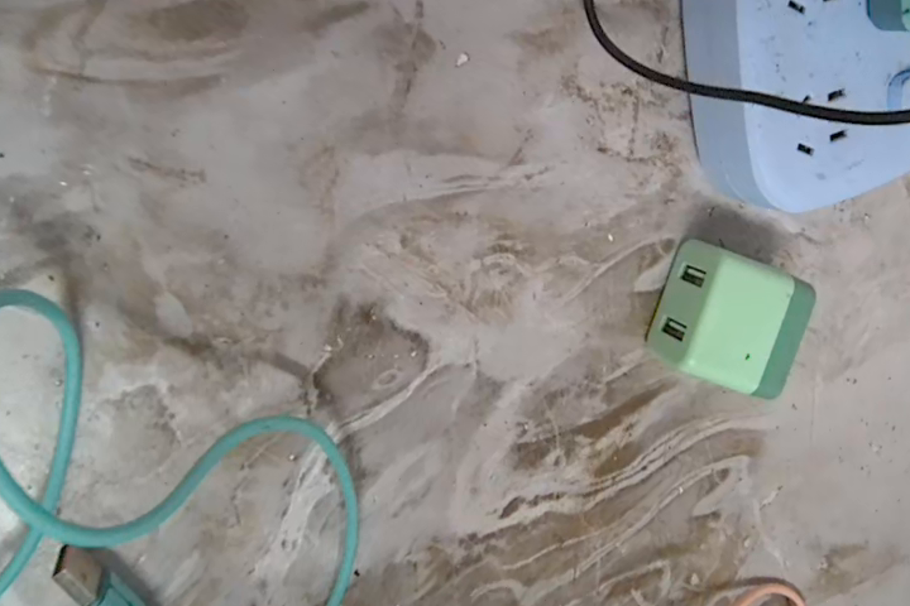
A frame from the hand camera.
What's the minimum gripper opening that fits around the green adapter at (728, 325)?
(A) 0.077 m
(B) 0.187 m
(C) 0.120 m
(D) 0.049 m
=> (D)
